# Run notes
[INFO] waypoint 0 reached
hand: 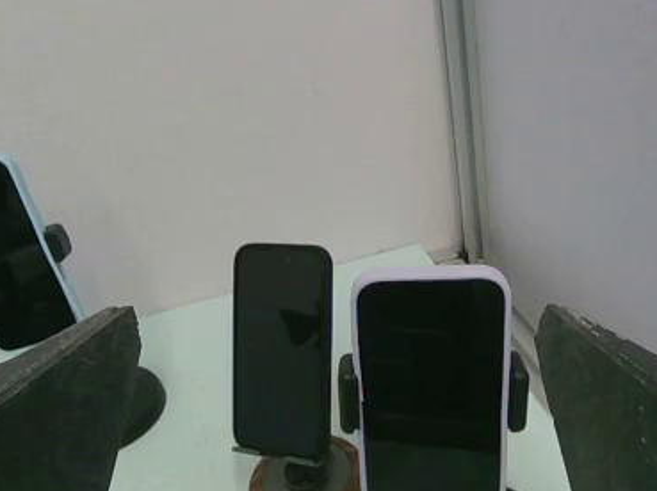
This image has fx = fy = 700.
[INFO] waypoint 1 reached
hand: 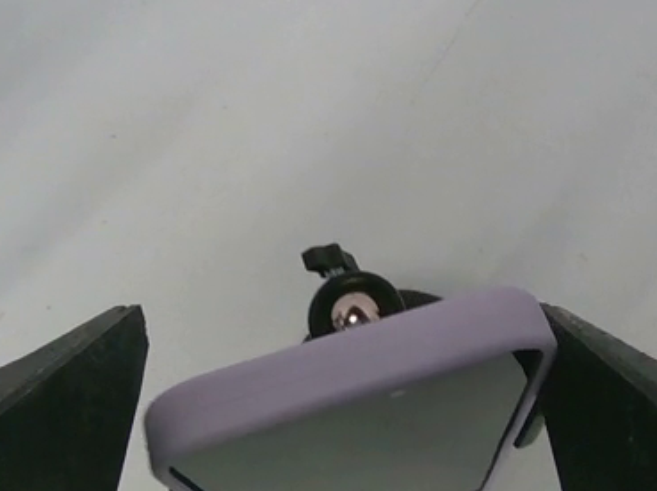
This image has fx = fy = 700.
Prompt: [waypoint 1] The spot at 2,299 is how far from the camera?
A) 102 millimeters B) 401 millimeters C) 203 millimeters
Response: B

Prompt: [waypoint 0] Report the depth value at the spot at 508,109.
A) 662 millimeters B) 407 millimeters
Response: A

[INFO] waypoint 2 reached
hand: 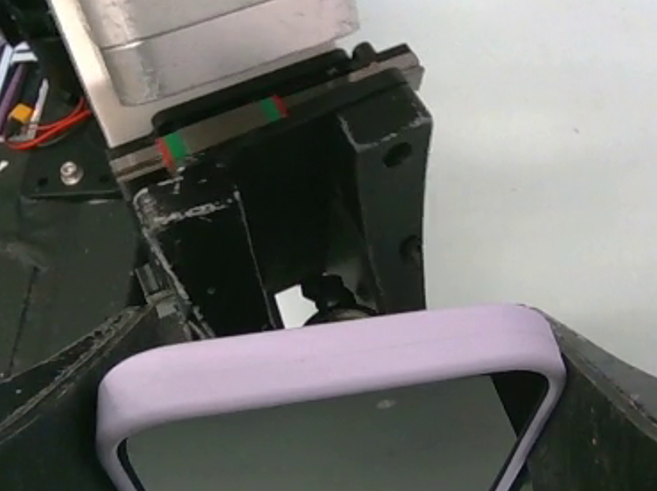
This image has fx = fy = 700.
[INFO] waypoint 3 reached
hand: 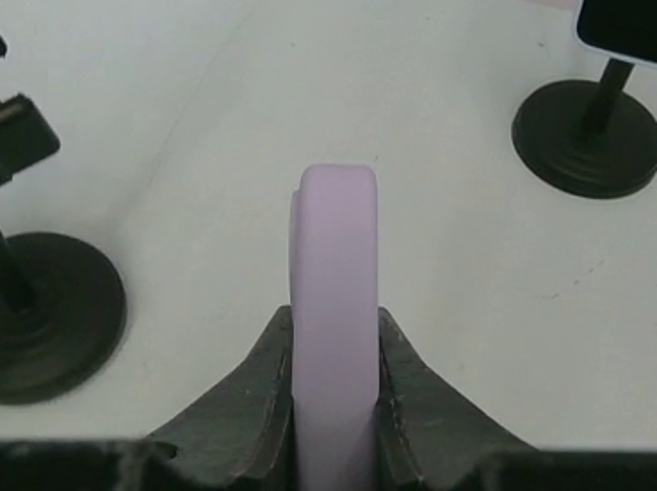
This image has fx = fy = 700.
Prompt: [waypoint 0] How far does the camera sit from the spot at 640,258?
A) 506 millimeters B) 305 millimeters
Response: A

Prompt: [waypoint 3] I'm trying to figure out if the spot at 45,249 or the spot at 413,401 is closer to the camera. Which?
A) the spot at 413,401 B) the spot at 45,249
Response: A

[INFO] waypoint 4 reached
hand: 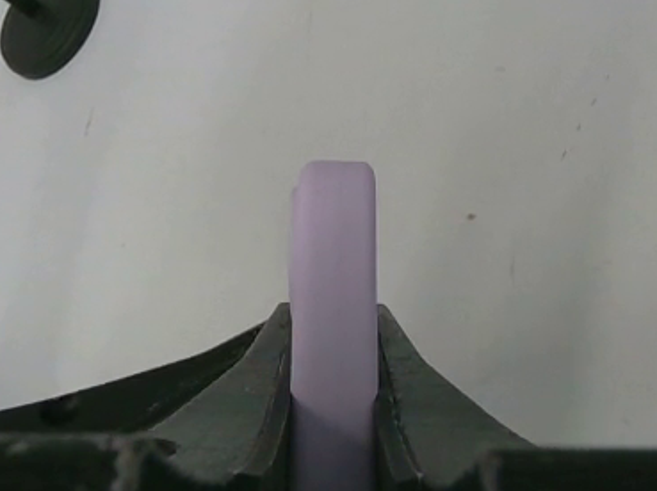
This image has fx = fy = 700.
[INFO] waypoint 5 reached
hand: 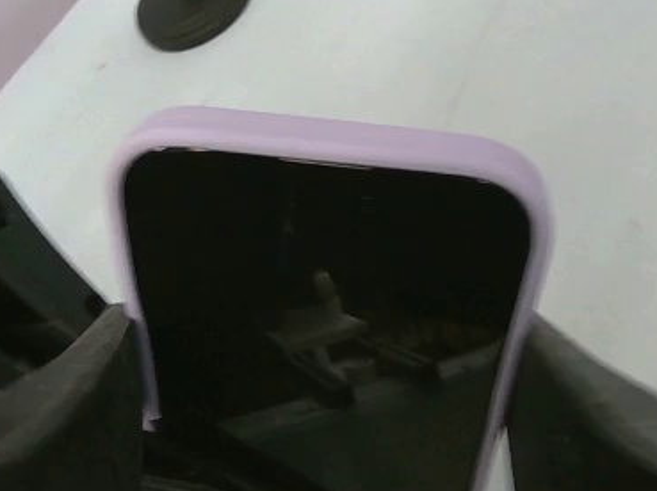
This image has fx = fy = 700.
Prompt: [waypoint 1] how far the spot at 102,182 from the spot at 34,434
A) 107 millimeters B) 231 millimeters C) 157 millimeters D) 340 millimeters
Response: D

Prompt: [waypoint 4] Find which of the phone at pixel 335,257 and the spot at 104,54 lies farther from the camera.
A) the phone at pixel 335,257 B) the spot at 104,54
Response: B

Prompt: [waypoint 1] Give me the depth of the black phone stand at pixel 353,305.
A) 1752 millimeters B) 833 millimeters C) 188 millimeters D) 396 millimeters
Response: C

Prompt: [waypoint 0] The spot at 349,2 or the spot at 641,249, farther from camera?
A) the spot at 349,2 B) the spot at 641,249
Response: A

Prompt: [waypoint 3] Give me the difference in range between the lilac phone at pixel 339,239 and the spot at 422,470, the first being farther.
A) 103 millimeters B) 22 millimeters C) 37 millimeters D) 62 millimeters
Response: C

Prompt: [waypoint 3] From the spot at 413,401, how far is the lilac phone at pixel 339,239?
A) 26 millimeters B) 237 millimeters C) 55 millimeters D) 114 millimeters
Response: A

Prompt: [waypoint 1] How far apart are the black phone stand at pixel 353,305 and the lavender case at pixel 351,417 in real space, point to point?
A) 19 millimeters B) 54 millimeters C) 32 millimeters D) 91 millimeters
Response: B

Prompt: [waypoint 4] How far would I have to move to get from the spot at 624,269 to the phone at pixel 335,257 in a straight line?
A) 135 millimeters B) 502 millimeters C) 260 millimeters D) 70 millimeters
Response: C

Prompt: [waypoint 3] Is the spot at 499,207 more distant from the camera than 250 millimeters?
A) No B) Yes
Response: B

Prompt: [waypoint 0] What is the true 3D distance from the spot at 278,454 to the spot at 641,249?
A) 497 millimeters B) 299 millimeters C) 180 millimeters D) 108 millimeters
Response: B

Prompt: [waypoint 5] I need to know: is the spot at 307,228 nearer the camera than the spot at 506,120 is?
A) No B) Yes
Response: B

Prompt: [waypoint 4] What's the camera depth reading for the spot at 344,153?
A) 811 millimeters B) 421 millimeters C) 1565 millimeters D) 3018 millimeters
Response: B

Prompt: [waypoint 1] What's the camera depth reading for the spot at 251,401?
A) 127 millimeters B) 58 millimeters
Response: A

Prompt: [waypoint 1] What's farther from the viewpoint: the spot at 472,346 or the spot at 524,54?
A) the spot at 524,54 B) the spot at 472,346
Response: A

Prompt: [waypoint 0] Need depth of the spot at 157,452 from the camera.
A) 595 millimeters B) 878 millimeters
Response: A

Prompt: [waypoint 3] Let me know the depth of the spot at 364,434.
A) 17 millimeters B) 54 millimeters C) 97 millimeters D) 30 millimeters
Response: C

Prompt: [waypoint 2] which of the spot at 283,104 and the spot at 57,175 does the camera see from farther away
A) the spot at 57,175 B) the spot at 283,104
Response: A

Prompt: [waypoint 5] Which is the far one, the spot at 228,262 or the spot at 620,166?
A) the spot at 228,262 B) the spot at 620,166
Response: B

